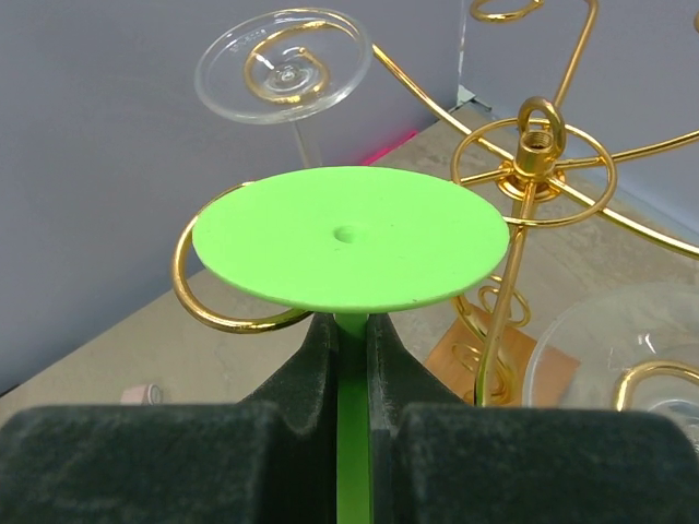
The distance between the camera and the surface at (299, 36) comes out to 19.3 centimeters.
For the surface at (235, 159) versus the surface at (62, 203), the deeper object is the surface at (235, 159).
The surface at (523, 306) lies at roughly 46.6 centimeters from the camera.
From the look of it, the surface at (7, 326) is 50.6 centimeters from the camera.
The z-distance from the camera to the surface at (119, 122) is 44.8 centimeters.
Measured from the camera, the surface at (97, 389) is 50.0 centimeters away.
